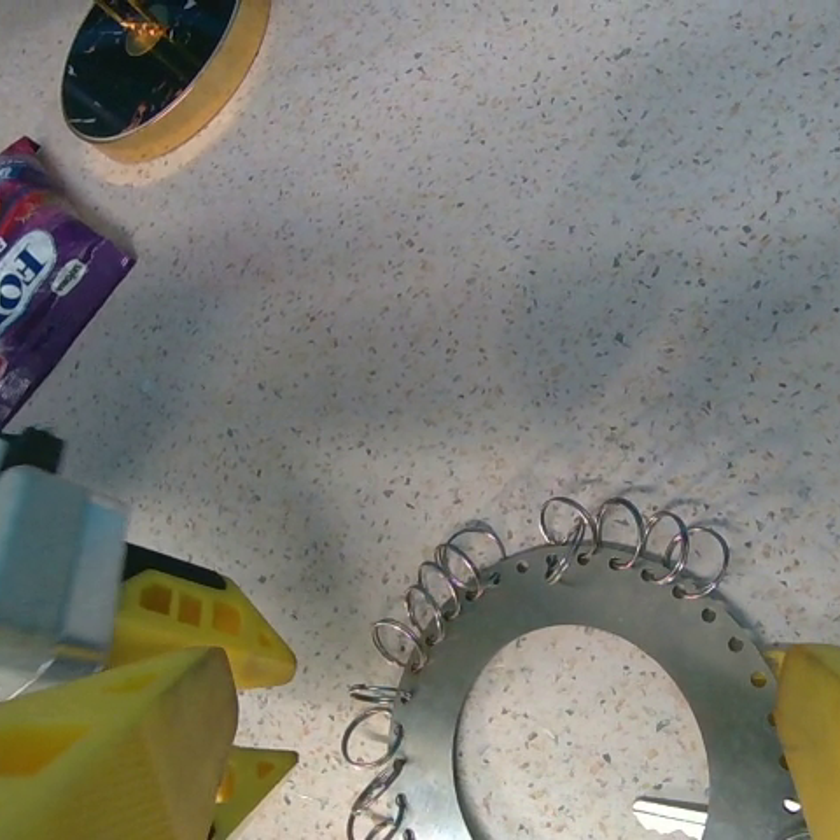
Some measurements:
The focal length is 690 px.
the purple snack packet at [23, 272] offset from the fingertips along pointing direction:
32.1 cm
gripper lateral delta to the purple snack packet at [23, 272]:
left: 27.4 cm
